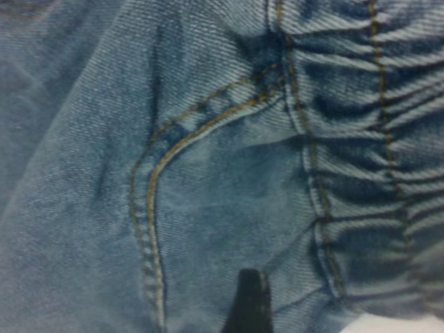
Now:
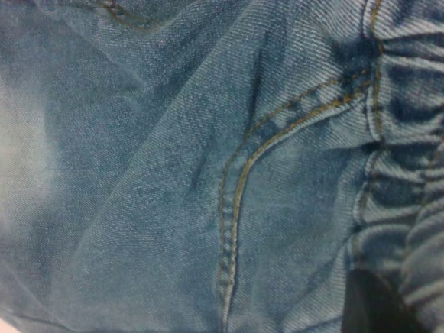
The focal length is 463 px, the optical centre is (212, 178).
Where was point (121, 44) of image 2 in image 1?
[3, 37]
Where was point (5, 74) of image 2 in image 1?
out of view
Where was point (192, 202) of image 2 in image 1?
[100, 211]
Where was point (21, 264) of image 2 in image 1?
out of view
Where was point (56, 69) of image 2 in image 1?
out of view
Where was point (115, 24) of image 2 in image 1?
out of view
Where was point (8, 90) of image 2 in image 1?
out of view
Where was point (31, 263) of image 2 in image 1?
out of view
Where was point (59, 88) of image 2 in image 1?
out of view
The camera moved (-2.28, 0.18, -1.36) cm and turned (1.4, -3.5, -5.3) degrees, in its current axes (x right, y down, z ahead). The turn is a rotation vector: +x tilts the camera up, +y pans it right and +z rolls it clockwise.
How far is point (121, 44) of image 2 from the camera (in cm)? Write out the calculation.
Match in image 1: (3, 37)
Lens distortion: small
With the camera's turn undone = (3, 37) rotated by (-1.4, 3.5, 5.3) degrees = (50, 36)
Shift in x = 50 - 121 = -71 px
Pixels from centre = 50 - 212 = -162 px
Depth = (focal length · move right - pixels from centre · move ahead) / shift = (463 · (-2.28) - (-162) · (-1.36)) / (-71) = (-1055.64 - 220.32) / (-71) = -1275.96 / (-71) = 18.0 cm
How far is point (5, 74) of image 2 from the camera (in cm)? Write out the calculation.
Match in image 1: out of view, so can't triangulate
Depth ≈ 26.2 cm
